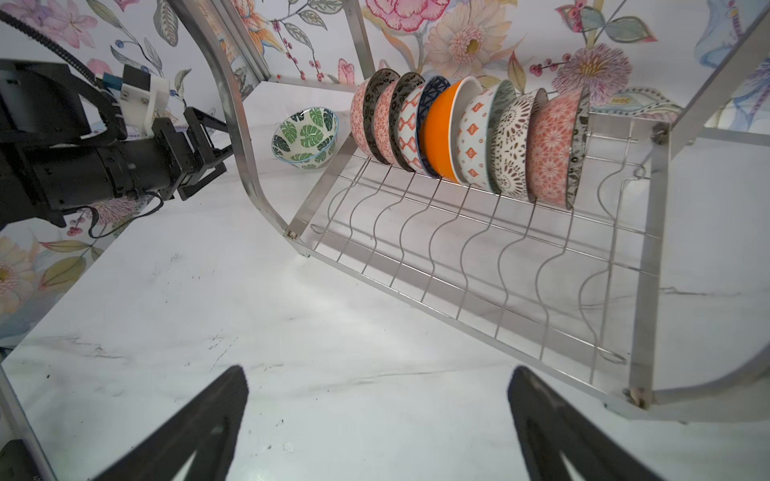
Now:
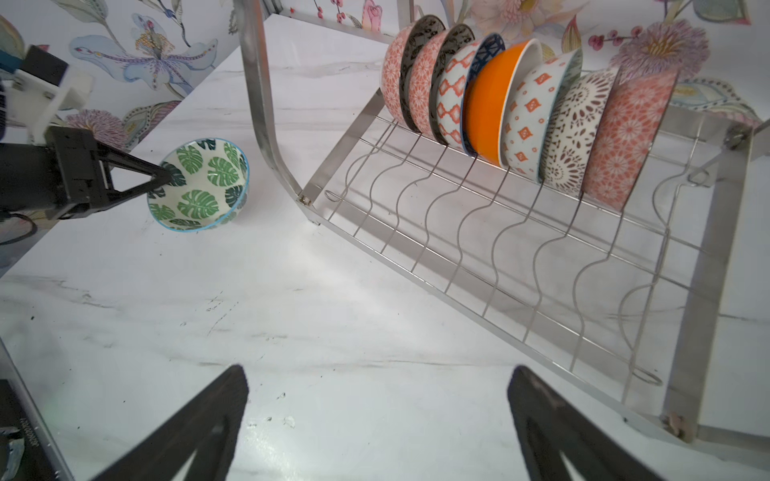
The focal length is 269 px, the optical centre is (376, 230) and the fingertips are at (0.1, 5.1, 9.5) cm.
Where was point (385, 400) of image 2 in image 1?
[377, 414]
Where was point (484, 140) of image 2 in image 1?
[441, 163]
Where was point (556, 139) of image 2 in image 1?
[498, 154]
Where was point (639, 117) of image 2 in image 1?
[558, 128]
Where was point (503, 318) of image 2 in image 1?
[474, 318]
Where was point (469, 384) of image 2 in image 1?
[456, 388]
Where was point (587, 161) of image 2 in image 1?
[525, 169]
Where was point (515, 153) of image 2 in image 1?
[468, 170]
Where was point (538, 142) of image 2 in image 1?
[482, 159]
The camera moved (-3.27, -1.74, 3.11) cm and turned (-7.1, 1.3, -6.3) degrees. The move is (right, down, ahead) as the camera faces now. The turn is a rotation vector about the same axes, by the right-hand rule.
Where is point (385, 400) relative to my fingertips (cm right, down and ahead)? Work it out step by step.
In image 1: (377, 414)
Lens distortion: small
With the camera's turn undone = (377, 414) rotated by (7.1, -1.3, 6.3) degrees = (354, 368)
Parallax in y = 368 − 400 = -32 px
Pixels from centre = 368 − 230 = 138 px
Depth = (focal length × move down − pixels from centre × move ahead) ÷ parallax = (269 × (-1.74) − 138 × 3.11) ÷ (-32) = (-468.06 − 429.18) ÷ (-32) = -897.24 ÷ (-32) = 28.0 cm
Right of the camera ≈ 1.0 cm
Down from the camera ≈ 16.5 cm
From the fingertips = (right, down, depth) − fingertips = (1.0, 16.5, 28.0) − (0.1, 5.1, 9.5) = (0.9, 11.4, 18.5) cm
Would closing now pinch that exact spot? no
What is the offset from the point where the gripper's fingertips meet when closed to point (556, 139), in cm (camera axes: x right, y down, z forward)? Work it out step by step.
In image 1: (498, 154)
Lens distortion: small
With the camera's turn undone = (498, 154) rotated by (7.1, -1.3, 6.3) degrees = (505, 132)
Parallax in x = 505 − 556 = -51 px
Pixels from centre = 505 − 376 = 129 px
Depth = (focal length × move right − pixels from centre × move ahead) ÷ parallax = (269 × (-3.27) − 129 × 3.11) ÷ (-51) = (-879.63 − 401.19) ÷ (-51) = -1280.82 ÷ (-51) = 25.1 cm
Right of the camera ≈ 16.9 cm
Down from the camera ≈ -8.0 cm
From the fingertips = (right, down, depth) − fingertips = (16.9, -8.0, 25.1) − (0.1, 5.1, 9.5) = (16.8, -13.1, 15.6) cm
Would closing now pinch that exact spot? no
